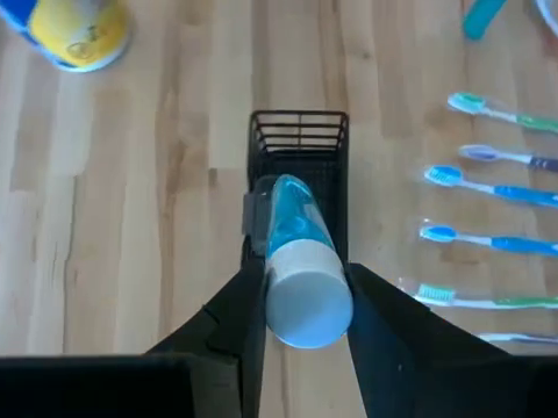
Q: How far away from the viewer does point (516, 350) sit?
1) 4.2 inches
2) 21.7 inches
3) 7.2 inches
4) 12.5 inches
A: 4
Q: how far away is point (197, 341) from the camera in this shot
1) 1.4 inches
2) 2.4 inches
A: 2
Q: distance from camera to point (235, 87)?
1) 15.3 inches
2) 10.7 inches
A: 1
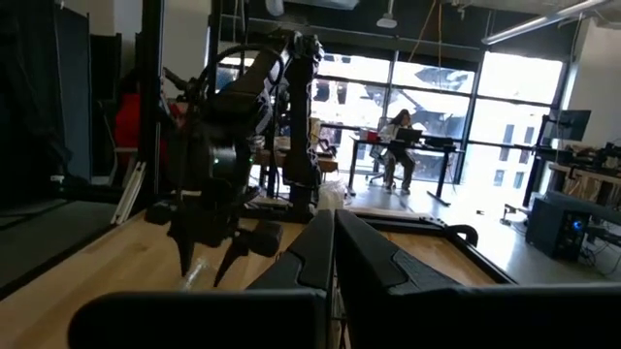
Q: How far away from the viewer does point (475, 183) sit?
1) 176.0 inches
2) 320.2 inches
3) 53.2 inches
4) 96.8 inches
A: 1
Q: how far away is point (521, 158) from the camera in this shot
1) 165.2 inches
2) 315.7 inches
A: 1
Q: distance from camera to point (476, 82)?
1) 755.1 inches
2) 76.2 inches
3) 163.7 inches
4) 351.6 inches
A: 3
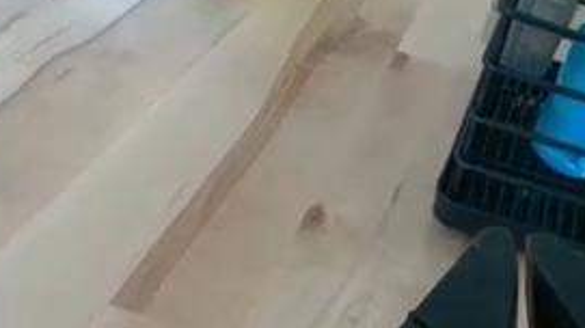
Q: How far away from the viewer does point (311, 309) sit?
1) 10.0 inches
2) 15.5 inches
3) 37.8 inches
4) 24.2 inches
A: 1
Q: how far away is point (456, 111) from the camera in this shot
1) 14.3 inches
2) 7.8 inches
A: 1
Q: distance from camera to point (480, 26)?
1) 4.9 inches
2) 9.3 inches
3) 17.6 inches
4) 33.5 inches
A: 3
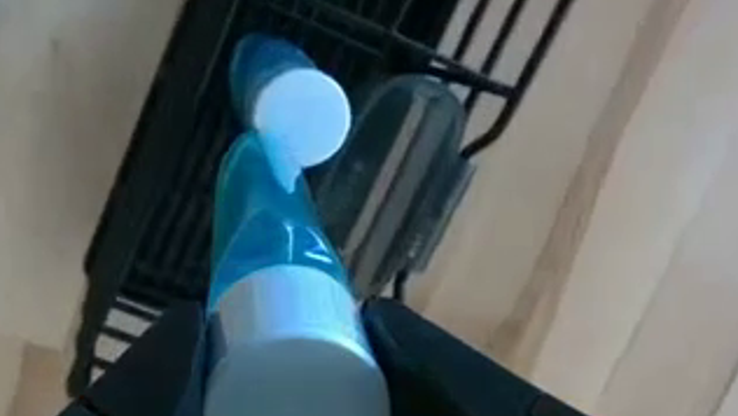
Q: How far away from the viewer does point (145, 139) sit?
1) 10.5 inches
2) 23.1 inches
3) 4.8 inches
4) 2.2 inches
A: 1
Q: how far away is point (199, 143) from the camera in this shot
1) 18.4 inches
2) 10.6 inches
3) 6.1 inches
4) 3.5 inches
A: 2
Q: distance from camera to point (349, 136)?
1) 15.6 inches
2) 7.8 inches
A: 2
